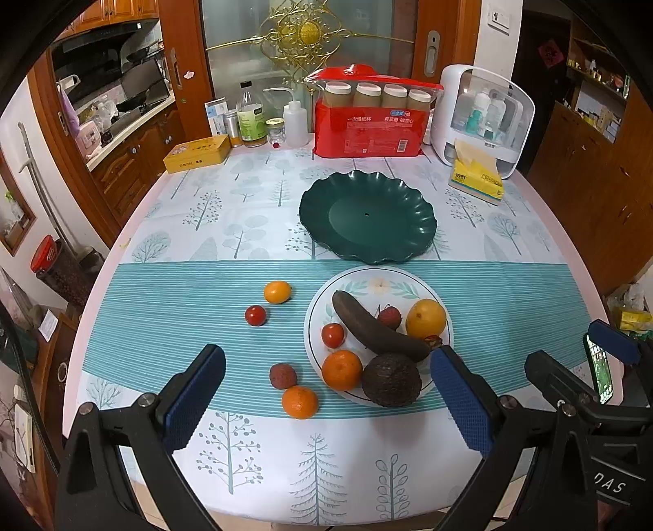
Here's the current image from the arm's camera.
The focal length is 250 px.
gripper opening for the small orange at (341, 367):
4.4 cm.
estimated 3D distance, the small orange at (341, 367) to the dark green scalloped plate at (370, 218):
27.5 cm.
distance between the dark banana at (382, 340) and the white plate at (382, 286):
10.0 cm.
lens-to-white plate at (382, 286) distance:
35.7 cm.
